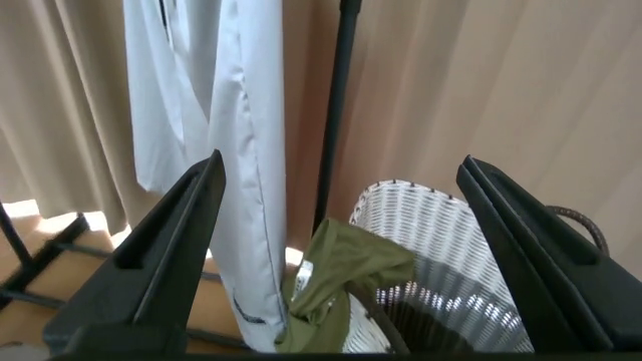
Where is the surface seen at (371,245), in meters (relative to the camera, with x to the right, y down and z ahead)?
(0.058, 0.072, 0.366)

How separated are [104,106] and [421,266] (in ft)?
2.375

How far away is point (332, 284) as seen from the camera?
34.8cm

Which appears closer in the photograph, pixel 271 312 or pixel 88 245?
pixel 271 312

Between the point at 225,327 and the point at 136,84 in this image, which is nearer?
the point at 136,84

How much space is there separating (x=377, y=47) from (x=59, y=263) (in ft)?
3.055

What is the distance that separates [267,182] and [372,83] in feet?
1.187

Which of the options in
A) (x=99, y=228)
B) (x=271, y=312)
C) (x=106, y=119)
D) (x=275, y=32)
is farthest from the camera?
(x=99, y=228)

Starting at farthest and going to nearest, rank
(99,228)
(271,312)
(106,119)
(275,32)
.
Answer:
1. (99,228)
2. (106,119)
3. (271,312)
4. (275,32)

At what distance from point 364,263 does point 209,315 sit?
1.831 ft

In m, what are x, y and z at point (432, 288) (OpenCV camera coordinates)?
(0.238, 0.227, 0.682)

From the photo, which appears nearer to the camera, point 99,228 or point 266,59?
point 266,59

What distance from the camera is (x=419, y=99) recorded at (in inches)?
25.62

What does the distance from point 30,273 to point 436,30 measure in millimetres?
1071

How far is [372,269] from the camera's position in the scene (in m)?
0.351

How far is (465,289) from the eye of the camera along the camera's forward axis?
24.99 inches

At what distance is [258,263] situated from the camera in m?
0.407

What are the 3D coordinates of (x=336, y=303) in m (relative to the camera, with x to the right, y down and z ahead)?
(0.017, 0.132, 0.348)

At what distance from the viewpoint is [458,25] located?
0.561 metres

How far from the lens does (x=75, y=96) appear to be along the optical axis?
673 mm

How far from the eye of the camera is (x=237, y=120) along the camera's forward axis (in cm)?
31.5

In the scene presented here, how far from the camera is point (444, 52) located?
59.1 centimetres

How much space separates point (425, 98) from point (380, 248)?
1.311 ft
